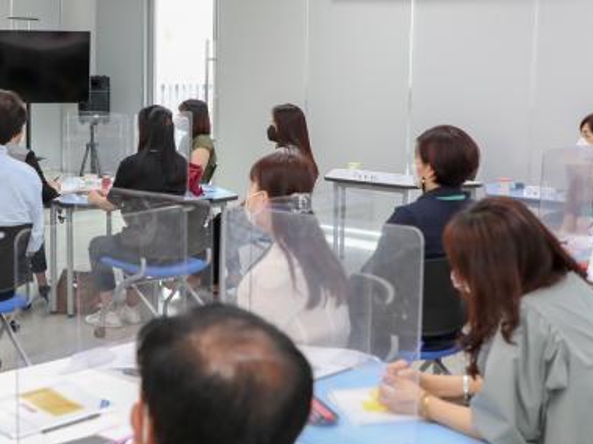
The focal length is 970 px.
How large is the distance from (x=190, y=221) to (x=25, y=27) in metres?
7.14

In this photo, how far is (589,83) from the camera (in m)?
7.43

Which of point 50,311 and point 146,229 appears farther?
point 50,311

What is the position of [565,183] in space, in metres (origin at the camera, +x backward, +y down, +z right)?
(-5.07, -0.20, 1.34)

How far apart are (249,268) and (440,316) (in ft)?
4.53

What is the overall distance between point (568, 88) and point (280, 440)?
681cm

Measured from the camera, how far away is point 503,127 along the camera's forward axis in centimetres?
784

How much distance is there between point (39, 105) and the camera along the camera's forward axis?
1031cm

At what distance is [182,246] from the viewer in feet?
9.11

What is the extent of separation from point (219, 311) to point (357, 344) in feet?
3.99

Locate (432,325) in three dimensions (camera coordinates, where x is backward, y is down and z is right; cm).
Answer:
(-366, 38, 49)

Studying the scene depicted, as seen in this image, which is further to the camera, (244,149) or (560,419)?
(244,149)

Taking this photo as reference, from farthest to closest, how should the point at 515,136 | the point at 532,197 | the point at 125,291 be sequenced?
the point at 515,136 > the point at 532,197 > the point at 125,291

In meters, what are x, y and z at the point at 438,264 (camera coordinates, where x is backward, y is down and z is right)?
(-3.50, 0.15, 0.49)

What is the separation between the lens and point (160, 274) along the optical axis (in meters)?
2.53

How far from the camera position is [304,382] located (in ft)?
3.82

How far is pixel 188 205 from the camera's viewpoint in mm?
3538

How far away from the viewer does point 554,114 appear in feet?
24.9

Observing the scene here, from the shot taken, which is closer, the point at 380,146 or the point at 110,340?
the point at 110,340

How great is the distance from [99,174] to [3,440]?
4.97m

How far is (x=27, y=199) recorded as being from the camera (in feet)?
13.8

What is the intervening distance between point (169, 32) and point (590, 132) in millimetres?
5215

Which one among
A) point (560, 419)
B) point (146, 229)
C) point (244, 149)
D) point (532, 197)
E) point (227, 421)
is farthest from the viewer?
point (244, 149)
